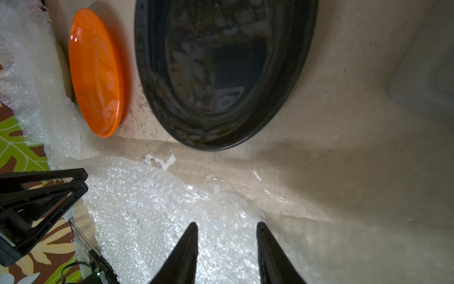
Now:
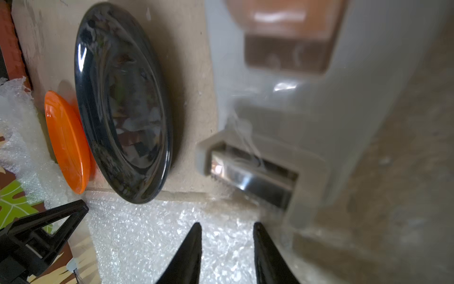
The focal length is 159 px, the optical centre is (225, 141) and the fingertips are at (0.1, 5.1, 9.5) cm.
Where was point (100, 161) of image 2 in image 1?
[152, 96]
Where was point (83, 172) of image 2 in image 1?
[119, 111]
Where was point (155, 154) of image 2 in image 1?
[249, 87]
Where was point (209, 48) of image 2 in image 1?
out of view
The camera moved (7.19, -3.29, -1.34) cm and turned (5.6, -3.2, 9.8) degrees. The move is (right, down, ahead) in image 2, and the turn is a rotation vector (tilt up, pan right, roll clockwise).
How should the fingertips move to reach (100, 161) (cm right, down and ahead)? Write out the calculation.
Same point in image 1: (152, 96)
Lens distortion: small
Without the rotation = (152, 96) rotated by (-5.6, 3.2, -9.8) degrees = (159, 125)
Disparity in x = 159 - 100 = 59 px
Pixels from centre = 159 - 225 = -66 px
Depth = (focal length × move right - pixels from centre × move ahead) / disparity = (159 × 7.19 - (-66) × (-1.34)) / 59 = (1143.21 - 88.44) / 59 = 1054.77 / 59 = 17.9 cm
Right of the camera = (x - centre x) × depth / focal length = (100 - 225) × 17.9 / 159 = -14.1 cm
Down from the camera = (y - centre y) × depth / focal length = (161 - 141) × 17.9 / 159 = 2.3 cm
From the fingertips = (right, down, depth) - fingertips = (-14.1, 2.3, 17.9) - (0.1, 5.1, 9.5) = (-14.2, -2.8, 8.4) cm
If I closed now, would that point be between the fingertips? no
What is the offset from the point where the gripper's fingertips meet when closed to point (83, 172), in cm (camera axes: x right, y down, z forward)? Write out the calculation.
Same point in image 1: (119, 111)
Lens distortion: small
Without the rotation = (119, 111) rotated by (-5.6, 3.2, -9.8) degrees = (130, 144)
Disparity in x = 130 - 83 = 47 px
Pixels from centre = 130 - 225 = -95 px
Depth = (focal length × move right - pixels from centre × move ahead) / disparity = (159 × 7.19 - (-95) × (-1.34)) / 47 = (1143.21 - 127.3) / 47 = 1015.91 / 47 = 21.6 cm
Right of the camera ≈ -19.3 cm
Down from the camera ≈ 3.9 cm
From the fingertips = (right, down, depth) - fingertips = (-19.3, 3.9, 21.6) - (0.1, 5.1, 9.5) = (-19.4, -1.2, 12.1) cm
If I closed now, would that point be between the fingertips? no
